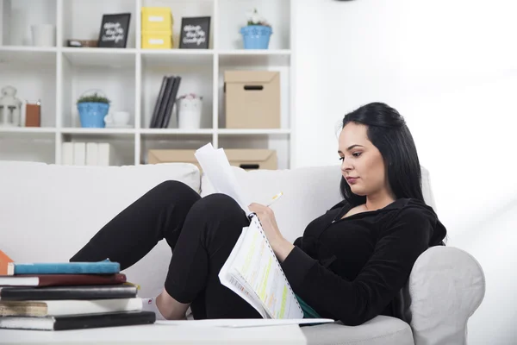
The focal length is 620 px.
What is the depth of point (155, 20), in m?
3.338
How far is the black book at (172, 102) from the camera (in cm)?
334.2
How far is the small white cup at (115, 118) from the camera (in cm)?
336.5
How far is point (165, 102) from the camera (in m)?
3.338
